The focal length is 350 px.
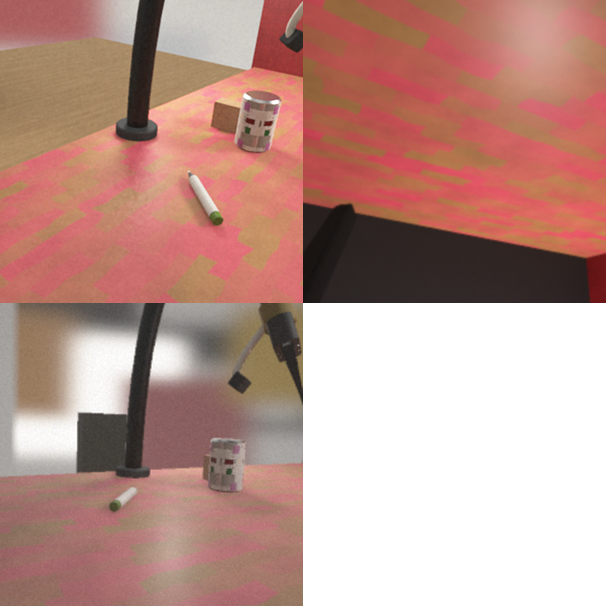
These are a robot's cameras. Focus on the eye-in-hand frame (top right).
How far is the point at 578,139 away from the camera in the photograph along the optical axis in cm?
41.7

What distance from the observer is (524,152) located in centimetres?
46.2

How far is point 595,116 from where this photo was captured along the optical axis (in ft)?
1.212

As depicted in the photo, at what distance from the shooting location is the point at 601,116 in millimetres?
368

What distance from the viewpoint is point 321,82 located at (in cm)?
37.8

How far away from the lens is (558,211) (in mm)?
653

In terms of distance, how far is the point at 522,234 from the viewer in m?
0.806
